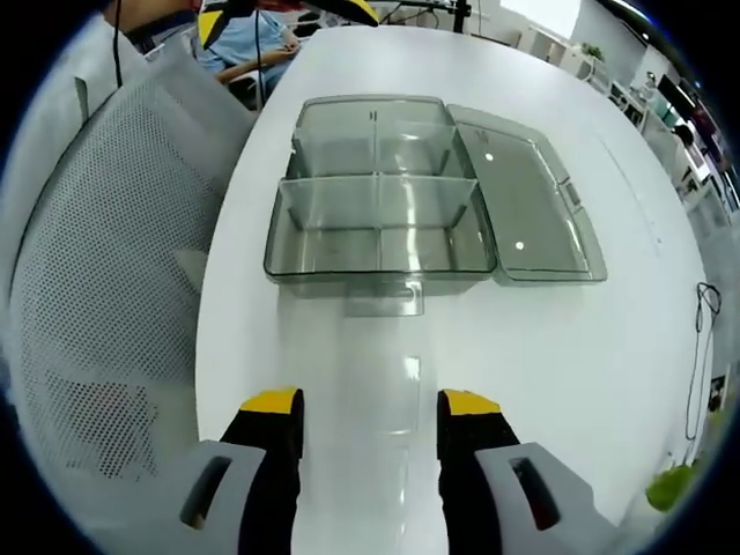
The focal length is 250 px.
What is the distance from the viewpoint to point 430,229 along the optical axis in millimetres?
166

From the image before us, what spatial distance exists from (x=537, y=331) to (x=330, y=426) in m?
0.151

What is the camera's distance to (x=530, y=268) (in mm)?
129

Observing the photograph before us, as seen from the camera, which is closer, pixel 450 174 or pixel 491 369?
pixel 491 369

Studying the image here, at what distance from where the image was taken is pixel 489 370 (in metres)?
0.136

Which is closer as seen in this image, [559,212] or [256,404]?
[256,404]

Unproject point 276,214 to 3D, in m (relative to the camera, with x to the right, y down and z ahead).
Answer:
(-0.050, -0.037, 0.121)

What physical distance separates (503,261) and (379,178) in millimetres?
85

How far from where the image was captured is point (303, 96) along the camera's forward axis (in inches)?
9.26

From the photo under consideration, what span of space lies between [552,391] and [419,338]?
111mm

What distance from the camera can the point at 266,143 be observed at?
0.204 m

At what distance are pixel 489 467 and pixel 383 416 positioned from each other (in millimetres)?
89

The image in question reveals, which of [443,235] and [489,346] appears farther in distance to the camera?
[443,235]

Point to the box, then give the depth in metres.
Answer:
(376,221), 0.164 metres

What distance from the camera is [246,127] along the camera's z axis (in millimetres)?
222

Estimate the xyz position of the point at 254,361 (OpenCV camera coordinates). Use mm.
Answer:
(-74, 50, 139)

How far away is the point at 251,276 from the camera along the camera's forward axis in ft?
0.518

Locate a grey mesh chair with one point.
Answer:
(105, 266)

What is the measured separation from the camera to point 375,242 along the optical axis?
0.163 meters
